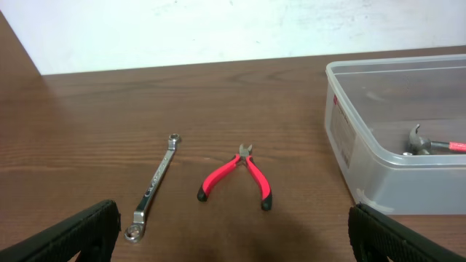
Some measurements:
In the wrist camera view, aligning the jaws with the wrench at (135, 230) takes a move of 11 centimeters left and 14 centimeters down.
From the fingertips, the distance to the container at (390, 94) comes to 35 centimeters.
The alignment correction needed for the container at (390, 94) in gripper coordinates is 23 centimeters right and 3 centimeters down.
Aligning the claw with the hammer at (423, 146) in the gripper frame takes 25 centimeters right and 8 centimeters down.
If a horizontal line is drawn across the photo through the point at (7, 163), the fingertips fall below it.
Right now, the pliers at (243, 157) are 23 centimeters from the gripper tips.
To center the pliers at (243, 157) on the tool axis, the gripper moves 1 centimeter right and 10 centimeters down.
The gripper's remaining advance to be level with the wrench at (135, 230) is 11 centimeters.
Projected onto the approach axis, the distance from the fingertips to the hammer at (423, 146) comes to 20 centimeters.
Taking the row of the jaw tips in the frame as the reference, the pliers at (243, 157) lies above it.
